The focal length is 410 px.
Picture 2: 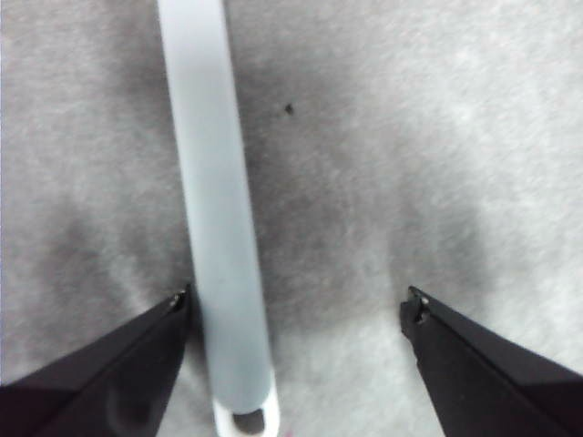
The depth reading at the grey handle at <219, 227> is 12.6 cm.
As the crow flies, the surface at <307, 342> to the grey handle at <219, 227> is 4.8 cm.
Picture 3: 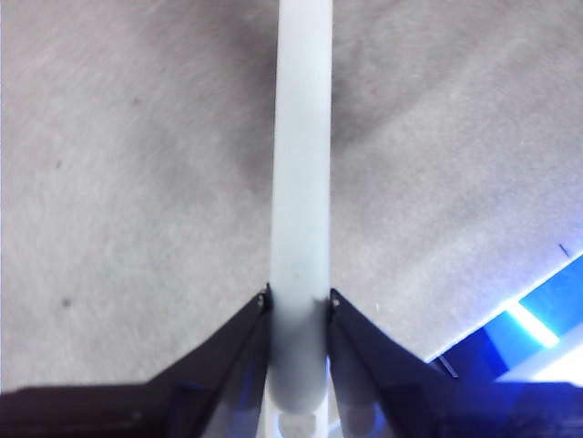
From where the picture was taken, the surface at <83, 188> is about 28.9 cm away.
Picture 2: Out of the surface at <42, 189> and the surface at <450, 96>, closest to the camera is the surface at <42, 189>.
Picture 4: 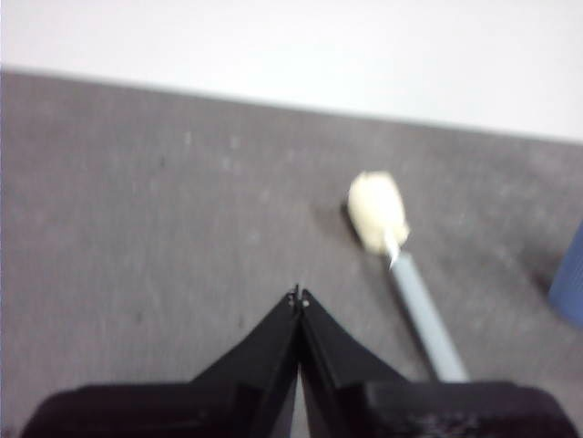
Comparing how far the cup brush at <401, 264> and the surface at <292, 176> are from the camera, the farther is the surface at <292, 176>.
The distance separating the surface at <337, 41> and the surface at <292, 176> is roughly 31.7 cm.
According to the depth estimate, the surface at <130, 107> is 62.0 cm from the camera.
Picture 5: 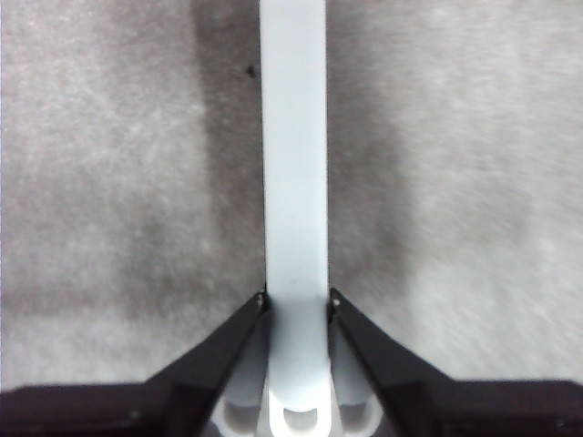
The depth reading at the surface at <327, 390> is 11.8 cm.
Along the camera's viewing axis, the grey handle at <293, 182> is 11.5 cm out.
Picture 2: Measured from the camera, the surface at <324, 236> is 14.1 cm away.
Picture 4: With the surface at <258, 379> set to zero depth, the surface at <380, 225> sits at 33.4 cm.
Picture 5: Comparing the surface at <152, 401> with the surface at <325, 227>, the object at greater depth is the surface at <325, 227>.
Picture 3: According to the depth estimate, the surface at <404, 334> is 24.8 cm from the camera.
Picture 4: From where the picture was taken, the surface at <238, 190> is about 47.8 cm away.
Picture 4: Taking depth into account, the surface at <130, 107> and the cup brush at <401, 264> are 46.9 cm apart.
